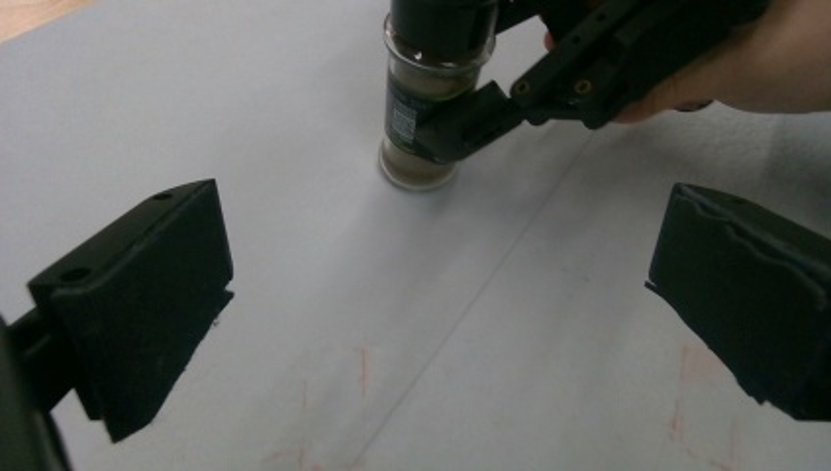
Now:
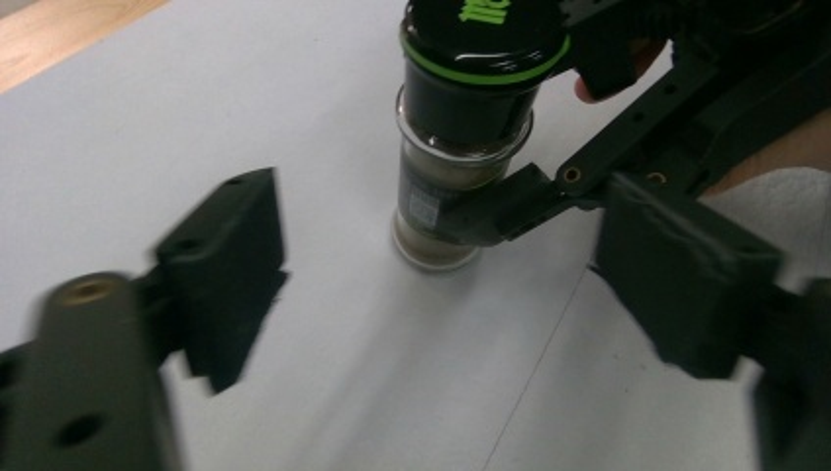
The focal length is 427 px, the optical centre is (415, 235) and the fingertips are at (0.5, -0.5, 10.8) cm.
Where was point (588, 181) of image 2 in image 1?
[535, 92]
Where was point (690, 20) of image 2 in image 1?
out of view
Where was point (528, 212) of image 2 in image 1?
[487, 122]
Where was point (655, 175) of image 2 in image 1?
[584, 83]
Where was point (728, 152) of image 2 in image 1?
[643, 66]
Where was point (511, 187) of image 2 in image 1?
[475, 99]
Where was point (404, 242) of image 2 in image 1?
[389, 163]
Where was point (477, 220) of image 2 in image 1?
[445, 128]
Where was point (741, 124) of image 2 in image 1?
[651, 41]
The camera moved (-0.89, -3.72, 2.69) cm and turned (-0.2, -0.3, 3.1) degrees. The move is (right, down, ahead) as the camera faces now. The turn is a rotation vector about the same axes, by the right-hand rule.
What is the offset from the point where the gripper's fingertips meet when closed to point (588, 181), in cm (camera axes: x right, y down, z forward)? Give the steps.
Match in image 1: (535, 92)
Lens distortion: small
With the camera's turn undone = (535, 92) rotated by (0.2, 0.3, -3.1) degrees = (530, 84)
Parallax in y = 84 - 181 = -97 px
Pixels from centre = 84 - 235 = -151 px
Depth = (focal length * move down - pixels from centre * move ahead) / parallax = (427 * (-3.72) - (-151) * 2.69) / (-97) = (-1588.44 - (-406.19)) / (-97) = -1182.25 / (-97) = 12.2 cm
Right of the camera = (x - centre x) * depth / focal length = (588 - 415) * 12.2 / 427 = 4.9 cm
Down from the camera = (y - centre y) * depth / focal length = (181 - 235) * 12.2 / 427 = -1.5 cm
Offset = (right, down, depth) - fingertips = (4.9, -1.5, 12.2) - (0.5, -0.5, 10.8) = (4.4, -1.0, 1.4) cm
Between the fingers? no
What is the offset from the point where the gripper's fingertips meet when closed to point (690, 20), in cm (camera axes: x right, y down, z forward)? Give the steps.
Match in image 1: out of view, so can't triangulate
Depth by eye ~ 11.9 cm
Right of the camera ~ 7.8 cm
Down from the camera ~ -6.1 cm
Offset = (right, down, depth) - fingertips = (7.8, -6.1, 11.9) - (0.5, -0.5, 10.8) = (7.3, -5.6, 1.1) cm
Between the fingers? no
